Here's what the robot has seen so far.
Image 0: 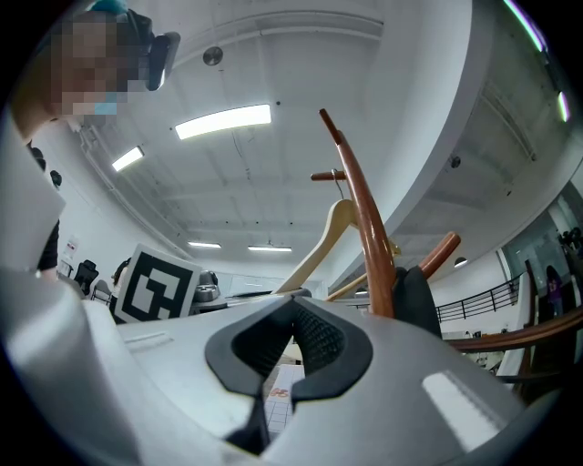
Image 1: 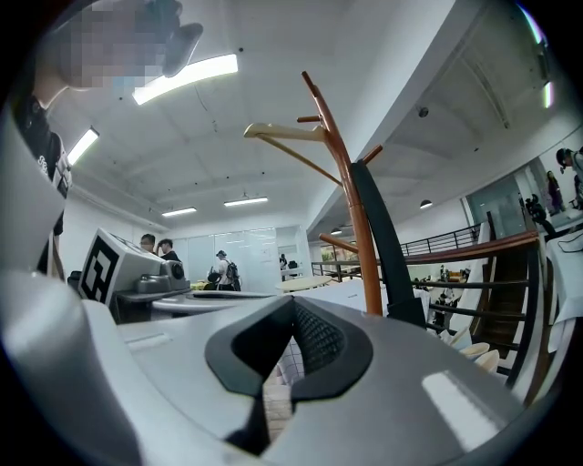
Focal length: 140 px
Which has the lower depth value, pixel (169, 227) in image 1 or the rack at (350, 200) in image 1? Going with the rack at (350, 200) in image 1.
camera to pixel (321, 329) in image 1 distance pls Its depth is about 0.07 meters.
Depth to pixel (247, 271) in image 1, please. Somewhere near 4.13 meters.
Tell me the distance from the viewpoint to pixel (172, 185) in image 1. Its depth is about 3.24 meters.
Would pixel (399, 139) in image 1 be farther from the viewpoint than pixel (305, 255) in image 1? No
